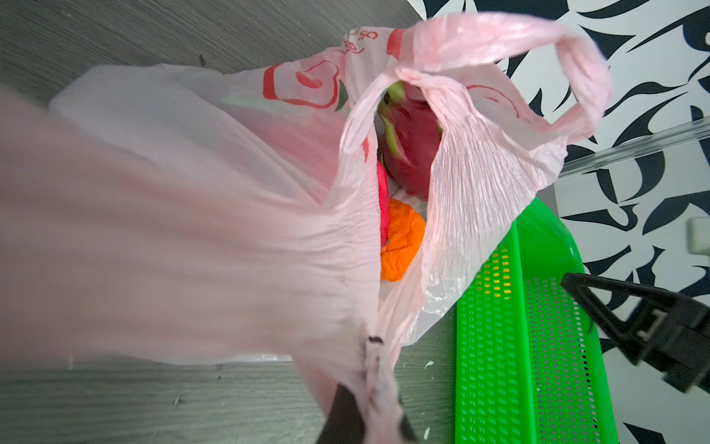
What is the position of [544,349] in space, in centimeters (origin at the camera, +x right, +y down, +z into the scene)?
(30.8, 21.2, 41.6)

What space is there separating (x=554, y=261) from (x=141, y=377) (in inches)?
21.36

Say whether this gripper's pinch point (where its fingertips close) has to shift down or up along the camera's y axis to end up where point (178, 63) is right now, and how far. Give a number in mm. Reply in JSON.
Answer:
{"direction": "up", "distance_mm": 157}

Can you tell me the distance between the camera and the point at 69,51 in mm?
152

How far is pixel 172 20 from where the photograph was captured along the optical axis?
19.2 cm

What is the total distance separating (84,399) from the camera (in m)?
0.129

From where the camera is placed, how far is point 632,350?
0.208 metres

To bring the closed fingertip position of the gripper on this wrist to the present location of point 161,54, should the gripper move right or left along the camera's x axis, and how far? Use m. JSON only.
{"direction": "left", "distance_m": 0.147}

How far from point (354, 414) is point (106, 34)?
0.253 metres

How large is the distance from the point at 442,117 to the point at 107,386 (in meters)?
0.234

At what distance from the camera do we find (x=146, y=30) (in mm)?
179

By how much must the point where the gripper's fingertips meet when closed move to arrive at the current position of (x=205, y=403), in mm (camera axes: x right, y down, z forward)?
(-100, 63, 63)

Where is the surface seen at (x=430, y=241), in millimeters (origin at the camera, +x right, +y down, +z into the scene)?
(48, 17, 171)

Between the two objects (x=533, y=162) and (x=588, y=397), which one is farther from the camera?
(x=588, y=397)

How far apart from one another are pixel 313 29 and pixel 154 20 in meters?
0.153

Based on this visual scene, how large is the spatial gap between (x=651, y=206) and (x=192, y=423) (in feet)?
3.415

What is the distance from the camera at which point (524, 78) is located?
602 mm

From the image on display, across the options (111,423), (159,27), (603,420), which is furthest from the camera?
(603,420)

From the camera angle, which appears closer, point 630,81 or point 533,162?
point 533,162

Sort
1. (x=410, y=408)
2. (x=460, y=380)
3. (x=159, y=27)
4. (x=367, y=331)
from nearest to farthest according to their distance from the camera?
(x=367, y=331)
(x=159, y=27)
(x=410, y=408)
(x=460, y=380)

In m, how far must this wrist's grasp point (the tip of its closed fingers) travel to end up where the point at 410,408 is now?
0.219

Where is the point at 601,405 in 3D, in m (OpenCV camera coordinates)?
(0.343, 0.256, 0.353)

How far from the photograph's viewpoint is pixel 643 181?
0.694 m

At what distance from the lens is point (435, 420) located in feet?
0.906

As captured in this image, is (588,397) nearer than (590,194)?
Yes

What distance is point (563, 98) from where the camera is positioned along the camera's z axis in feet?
2.097
